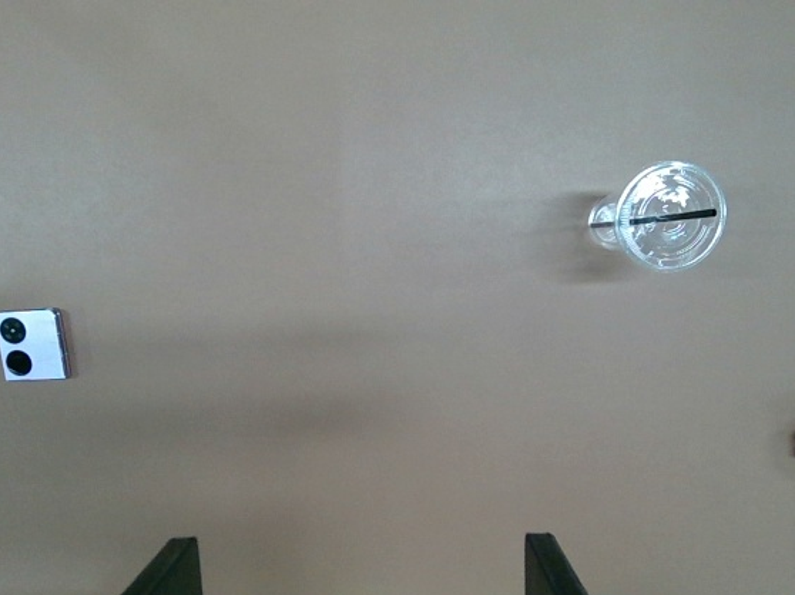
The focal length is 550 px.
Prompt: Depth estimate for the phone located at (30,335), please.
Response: 65.4 cm.

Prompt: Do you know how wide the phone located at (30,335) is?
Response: 8.2 cm or so.

